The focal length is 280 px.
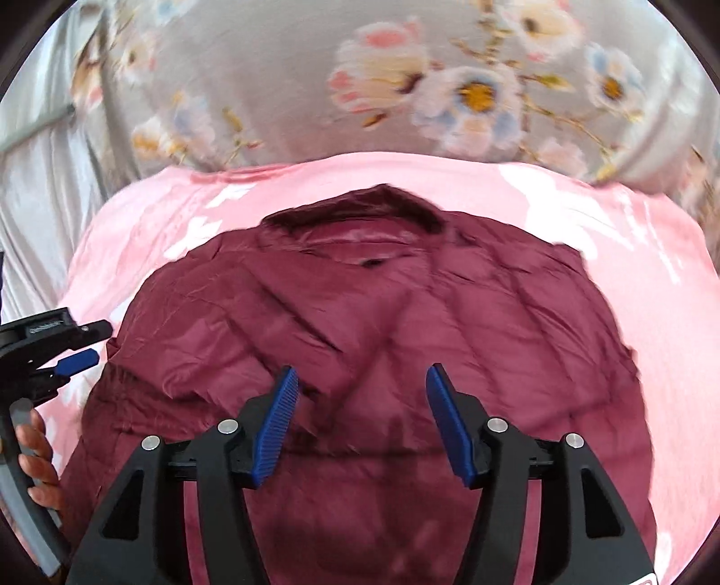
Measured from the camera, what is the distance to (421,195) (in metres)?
0.371

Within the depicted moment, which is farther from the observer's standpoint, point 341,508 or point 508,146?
point 508,146

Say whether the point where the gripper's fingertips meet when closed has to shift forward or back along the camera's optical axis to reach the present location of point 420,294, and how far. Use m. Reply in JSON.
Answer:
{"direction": "forward", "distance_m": 0.099}

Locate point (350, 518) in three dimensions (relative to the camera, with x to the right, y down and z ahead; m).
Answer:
(-0.005, 0.114, 0.115)

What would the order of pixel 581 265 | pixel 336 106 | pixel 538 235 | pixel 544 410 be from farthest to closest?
pixel 336 106 → pixel 538 235 → pixel 581 265 → pixel 544 410

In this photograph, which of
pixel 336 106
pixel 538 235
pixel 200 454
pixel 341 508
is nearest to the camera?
pixel 200 454

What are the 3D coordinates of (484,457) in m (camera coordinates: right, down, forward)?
(0.036, 0.045, 0.066)

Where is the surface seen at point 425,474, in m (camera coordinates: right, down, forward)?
(0.036, 0.094, 0.130)

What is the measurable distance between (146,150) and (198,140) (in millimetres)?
172

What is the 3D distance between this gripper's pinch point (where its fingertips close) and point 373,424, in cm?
4.8

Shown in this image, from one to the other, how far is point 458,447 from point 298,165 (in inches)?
22.51

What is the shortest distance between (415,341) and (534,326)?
0.330 feet

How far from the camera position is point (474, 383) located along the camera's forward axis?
0.170 meters

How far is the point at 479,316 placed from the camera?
20.9 cm

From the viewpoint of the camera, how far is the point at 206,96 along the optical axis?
37.8 cm

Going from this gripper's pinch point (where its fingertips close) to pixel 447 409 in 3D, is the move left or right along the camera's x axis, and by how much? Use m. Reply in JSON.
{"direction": "right", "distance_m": 0.029}

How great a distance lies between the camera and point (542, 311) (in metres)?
0.194

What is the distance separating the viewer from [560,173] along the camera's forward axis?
1.394 ft

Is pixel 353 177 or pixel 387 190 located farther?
pixel 353 177

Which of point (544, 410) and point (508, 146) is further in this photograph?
point (508, 146)

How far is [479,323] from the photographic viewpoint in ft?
0.674

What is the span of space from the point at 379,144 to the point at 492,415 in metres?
0.492

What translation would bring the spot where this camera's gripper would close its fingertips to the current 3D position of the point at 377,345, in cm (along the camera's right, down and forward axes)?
(1.0, -0.7, 6.1)

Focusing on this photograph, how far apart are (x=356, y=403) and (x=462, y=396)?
94 mm

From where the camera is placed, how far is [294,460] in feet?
0.473

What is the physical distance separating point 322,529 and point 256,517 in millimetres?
39

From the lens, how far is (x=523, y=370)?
0.170m
